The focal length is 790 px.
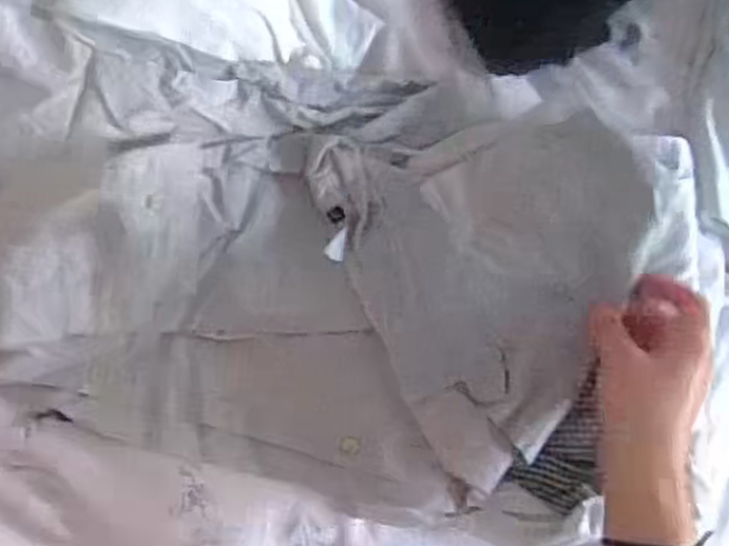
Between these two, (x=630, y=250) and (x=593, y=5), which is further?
(x=593, y=5)

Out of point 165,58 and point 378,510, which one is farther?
point 378,510

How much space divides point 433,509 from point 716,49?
15.48 inches

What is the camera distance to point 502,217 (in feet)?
1.68

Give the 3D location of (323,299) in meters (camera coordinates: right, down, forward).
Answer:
(-0.028, 0.017, 0.530)

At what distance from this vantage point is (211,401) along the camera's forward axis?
0.53 m

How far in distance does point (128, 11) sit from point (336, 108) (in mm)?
149

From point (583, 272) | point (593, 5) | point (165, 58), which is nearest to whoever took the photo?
point (165, 58)

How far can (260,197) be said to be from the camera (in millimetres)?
524

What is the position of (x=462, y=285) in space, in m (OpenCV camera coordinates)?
(0.063, 0.007, 0.516)

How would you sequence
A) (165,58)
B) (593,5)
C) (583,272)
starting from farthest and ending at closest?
(593,5)
(583,272)
(165,58)

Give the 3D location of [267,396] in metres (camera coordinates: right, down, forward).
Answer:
(-0.065, 0.082, 0.531)

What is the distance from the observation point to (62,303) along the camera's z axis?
47.5 cm

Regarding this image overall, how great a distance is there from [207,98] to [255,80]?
1.37 inches

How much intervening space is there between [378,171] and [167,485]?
249mm

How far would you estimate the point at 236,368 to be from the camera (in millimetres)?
530

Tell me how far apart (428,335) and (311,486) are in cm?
12.9

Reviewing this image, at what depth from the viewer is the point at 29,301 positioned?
1.528ft

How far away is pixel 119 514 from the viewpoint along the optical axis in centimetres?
52.1

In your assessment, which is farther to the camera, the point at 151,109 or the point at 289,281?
the point at 289,281

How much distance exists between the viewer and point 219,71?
0.47 m

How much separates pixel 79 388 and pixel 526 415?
28.6 cm

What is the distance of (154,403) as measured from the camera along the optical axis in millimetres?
518
